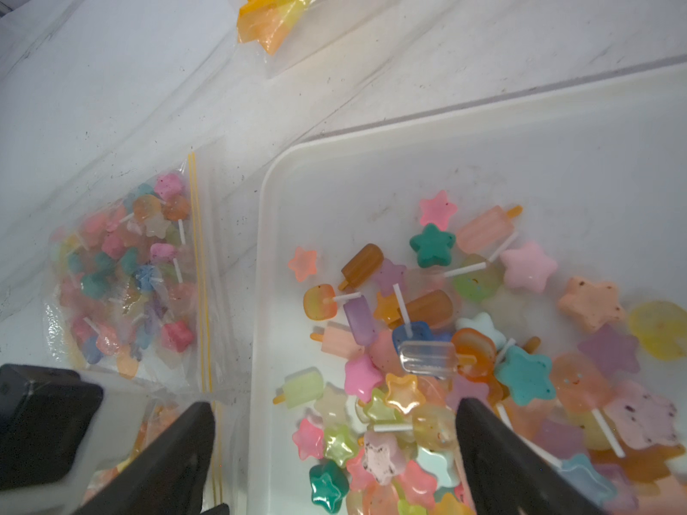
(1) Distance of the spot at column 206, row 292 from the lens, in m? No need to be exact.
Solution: Somewhere near 0.23 m.
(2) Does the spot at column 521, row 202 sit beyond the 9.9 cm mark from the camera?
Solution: yes
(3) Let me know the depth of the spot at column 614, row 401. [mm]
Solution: About 135 mm.
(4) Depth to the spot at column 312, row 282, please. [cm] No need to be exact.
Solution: About 20 cm from the camera.
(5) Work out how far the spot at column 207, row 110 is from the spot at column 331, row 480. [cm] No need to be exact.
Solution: I'd say 28 cm.
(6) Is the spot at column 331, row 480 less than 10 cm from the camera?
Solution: no
